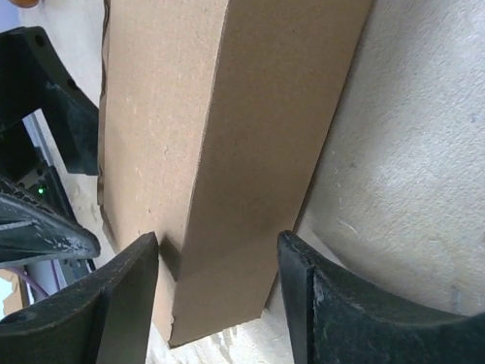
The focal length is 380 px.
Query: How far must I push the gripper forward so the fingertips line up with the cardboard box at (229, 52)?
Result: Looks like 1.3 cm.
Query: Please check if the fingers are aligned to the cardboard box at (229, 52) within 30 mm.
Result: no
